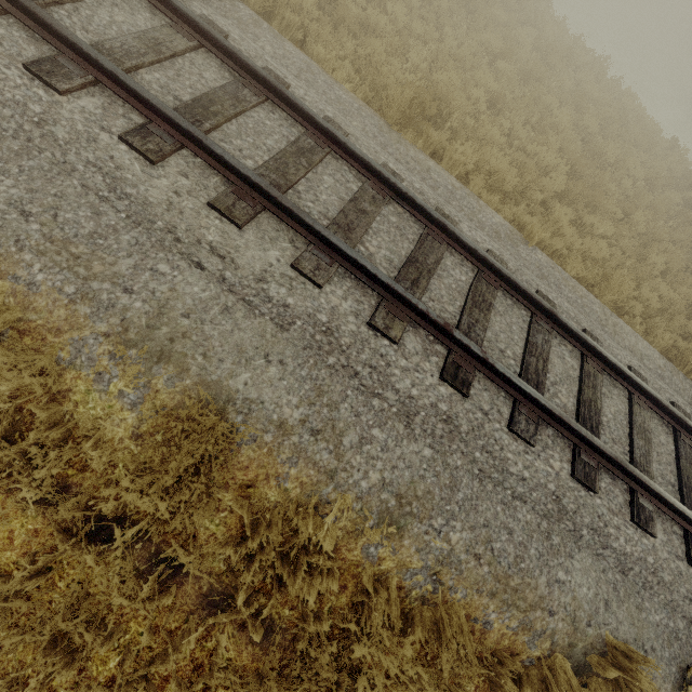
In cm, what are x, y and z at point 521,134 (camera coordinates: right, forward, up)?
(428, 843, 515)

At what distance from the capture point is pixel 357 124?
5.34 m

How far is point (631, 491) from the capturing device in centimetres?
432

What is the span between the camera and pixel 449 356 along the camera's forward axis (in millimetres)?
3902

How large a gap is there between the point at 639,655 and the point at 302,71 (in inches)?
322

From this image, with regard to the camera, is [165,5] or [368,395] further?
[165,5]

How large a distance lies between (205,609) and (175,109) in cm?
474

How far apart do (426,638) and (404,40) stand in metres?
10.4

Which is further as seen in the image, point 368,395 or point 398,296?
point 398,296

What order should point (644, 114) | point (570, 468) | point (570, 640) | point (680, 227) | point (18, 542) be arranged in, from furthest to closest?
1. point (644, 114)
2. point (680, 227)
3. point (570, 468)
4. point (570, 640)
5. point (18, 542)

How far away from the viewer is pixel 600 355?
4977 millimetres

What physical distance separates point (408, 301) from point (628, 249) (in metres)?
7.94

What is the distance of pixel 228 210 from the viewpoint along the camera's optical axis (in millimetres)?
3438

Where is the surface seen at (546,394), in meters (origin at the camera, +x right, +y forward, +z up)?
(2.57, 4.43, -0.62)

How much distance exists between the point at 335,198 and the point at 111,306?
8.93 feet

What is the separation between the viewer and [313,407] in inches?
126

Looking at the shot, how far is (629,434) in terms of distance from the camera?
189 inches

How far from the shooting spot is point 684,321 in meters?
7.88

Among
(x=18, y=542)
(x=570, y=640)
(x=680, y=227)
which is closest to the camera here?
(x=18, y=542)

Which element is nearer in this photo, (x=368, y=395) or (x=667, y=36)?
(x=368, y=395)

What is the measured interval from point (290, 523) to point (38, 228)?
3.24 metres

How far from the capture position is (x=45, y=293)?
2746 mm

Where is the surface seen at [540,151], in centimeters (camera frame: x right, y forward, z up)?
(445, 794, 445)
